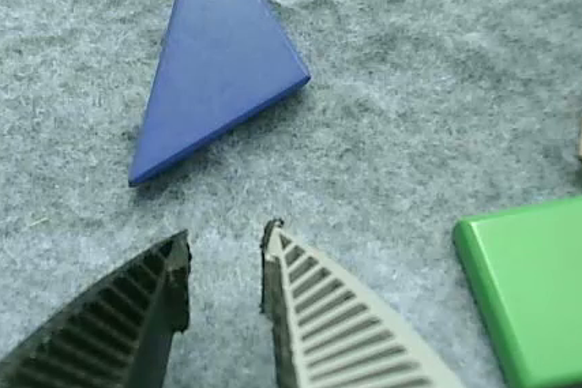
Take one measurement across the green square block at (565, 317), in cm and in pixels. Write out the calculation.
Real span ≈ 3.6 cm
Opposite edges: (543, 203), (579, 383)
Span in pixels = √((579 - 543)² + (383 - 203)²) = 184 px
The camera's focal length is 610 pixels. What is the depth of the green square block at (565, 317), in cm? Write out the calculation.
Depth = focal length × real span / span in pixels = 610 × 3.6 / 184 = 11.9 cm
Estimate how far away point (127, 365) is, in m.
0.092
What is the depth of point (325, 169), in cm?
14.1
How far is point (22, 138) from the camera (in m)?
0.146
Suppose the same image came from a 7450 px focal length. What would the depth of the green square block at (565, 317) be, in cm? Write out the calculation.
Depth = focal length × real span / span in pixels = 7450 × 3.6 / 184 = 145.8 cm
